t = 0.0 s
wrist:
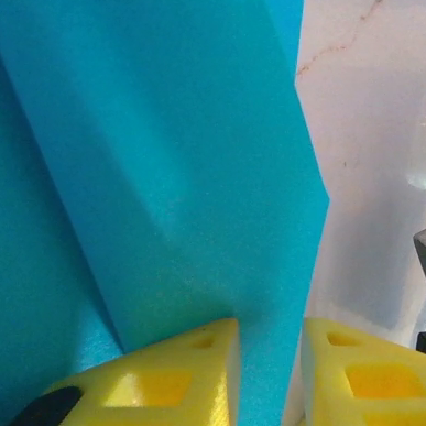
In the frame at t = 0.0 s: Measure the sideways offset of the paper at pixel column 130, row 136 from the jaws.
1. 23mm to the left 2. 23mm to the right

1.

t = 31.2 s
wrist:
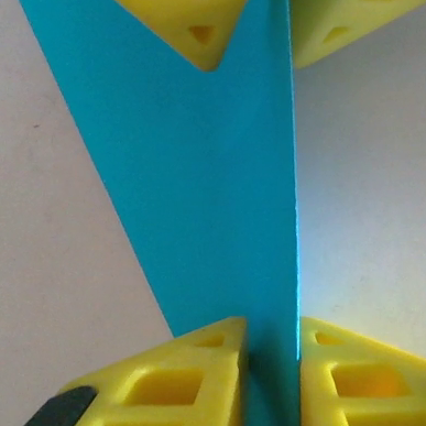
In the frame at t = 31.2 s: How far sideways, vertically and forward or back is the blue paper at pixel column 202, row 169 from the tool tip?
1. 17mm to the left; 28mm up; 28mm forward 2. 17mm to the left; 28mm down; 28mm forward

1.

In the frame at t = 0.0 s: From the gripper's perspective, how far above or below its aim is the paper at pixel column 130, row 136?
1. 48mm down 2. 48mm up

2.

